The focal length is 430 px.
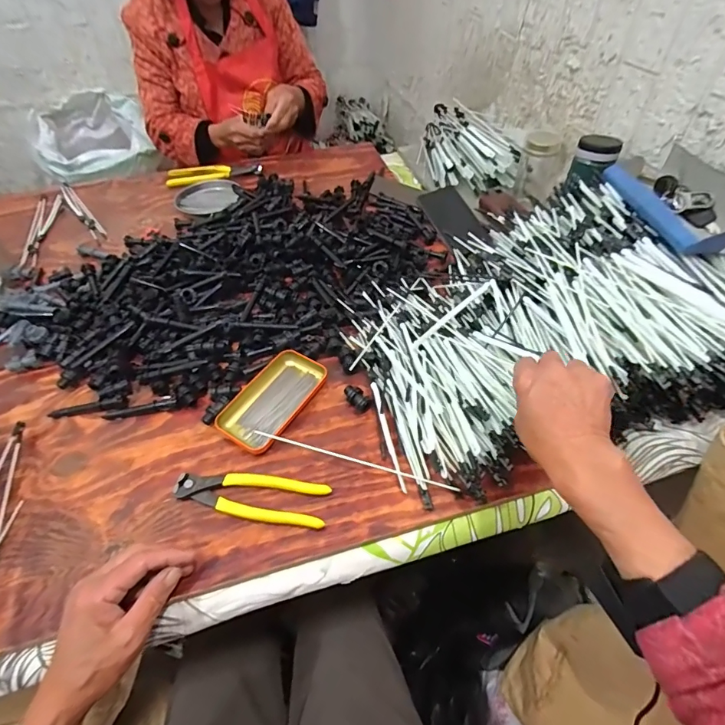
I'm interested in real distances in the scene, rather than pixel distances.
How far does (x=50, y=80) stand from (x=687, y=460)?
226.9 centimetres

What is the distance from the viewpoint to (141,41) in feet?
3.633

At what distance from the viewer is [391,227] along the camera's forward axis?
2.447 ft

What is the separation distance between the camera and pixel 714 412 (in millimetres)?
543

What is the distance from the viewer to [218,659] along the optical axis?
609mm

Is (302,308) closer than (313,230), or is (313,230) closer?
(302,308)

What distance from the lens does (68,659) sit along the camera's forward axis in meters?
0.341

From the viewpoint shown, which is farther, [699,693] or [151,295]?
[151,295]

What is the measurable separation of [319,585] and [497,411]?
0.267 m

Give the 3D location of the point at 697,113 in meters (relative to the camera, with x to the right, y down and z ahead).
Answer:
(0.440, -0.327, 0.561)

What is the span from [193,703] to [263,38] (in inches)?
56.35

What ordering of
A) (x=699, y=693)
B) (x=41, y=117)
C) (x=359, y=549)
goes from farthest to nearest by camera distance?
(x=41, y=117) > (x=359, y=549) > (x=699, y=693)

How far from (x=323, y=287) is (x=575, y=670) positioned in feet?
2.287

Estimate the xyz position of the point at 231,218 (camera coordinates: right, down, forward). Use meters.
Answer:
(-0.248, -0.272, 0.804)

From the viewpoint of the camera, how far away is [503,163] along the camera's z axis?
35.59 inches

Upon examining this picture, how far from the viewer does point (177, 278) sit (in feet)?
2.246

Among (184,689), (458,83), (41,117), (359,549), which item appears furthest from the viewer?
(41,117)

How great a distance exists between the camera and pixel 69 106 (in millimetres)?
1608

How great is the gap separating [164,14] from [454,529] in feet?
4.516

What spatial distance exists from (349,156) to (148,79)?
60.8cm

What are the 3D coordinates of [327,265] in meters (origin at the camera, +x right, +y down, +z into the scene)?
(-0.059, -0.163, 0.716)

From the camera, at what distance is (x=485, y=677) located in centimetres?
86.6

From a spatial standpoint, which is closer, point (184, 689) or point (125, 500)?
point (125, 500)
